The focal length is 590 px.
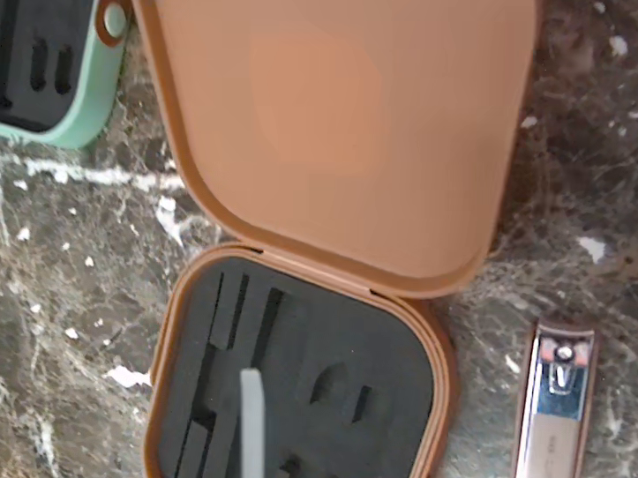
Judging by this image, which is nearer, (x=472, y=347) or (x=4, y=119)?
(x=472, y=347)

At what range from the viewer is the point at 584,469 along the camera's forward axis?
18.9 cm

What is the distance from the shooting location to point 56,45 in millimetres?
272

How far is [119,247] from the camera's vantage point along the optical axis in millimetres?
260

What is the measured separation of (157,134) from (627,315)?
0.185 meters

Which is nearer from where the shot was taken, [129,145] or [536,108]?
[536,108]

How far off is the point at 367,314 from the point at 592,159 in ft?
0.261

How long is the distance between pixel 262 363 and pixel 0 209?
0.171 metres

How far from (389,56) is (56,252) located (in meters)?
0.188

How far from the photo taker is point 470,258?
0.185 metres

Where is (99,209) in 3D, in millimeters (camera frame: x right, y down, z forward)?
(-102, -12, 266)

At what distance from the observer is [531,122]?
0.659ft

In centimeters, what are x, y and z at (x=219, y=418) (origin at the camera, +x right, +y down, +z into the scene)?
(-3.9, 6.5, 22.1)

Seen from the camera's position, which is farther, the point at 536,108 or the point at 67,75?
the point at 67,75

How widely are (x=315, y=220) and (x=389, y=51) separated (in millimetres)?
59

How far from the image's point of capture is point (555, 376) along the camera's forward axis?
0.587 feet

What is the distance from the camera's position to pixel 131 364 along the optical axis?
10.06 inches

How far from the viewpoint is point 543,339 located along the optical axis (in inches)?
7.27

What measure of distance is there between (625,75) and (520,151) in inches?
1.29

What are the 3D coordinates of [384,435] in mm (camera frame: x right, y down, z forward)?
(21, 62, 198)

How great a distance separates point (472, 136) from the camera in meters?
0.169
